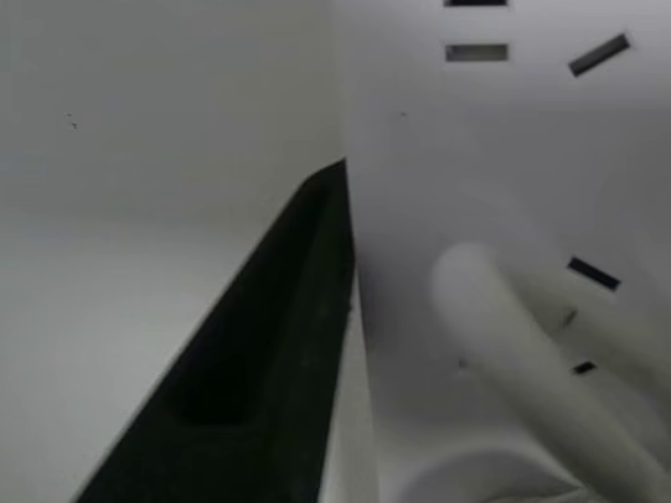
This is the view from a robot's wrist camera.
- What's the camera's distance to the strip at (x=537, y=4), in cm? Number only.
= 8.9
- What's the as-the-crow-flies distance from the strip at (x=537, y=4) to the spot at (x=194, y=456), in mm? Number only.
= 61
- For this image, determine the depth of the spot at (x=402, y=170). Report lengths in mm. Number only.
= 102
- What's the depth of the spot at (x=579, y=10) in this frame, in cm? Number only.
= 8.8
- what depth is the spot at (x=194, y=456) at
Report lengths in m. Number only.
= 0.081
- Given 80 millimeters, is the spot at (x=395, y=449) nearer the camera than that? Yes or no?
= No.
